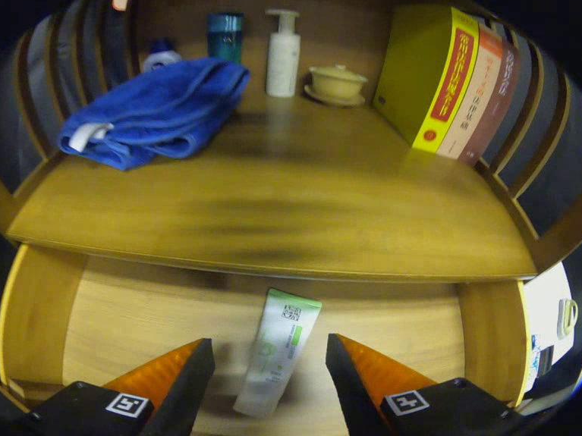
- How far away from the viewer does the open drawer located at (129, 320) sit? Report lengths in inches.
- around 7.4in
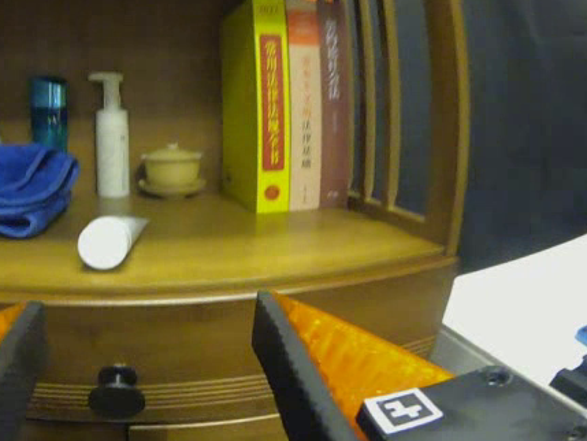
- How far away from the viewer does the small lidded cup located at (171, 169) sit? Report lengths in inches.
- around 22.4in
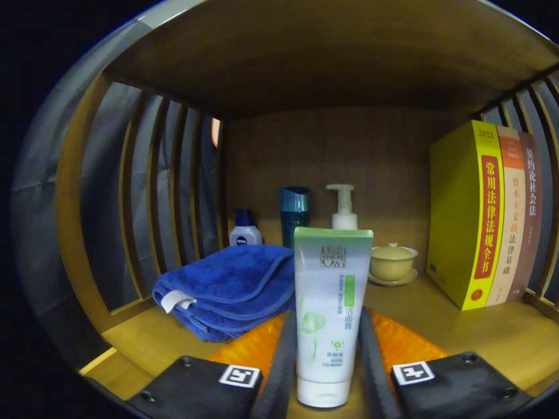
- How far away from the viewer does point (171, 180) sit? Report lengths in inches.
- around 14.2in
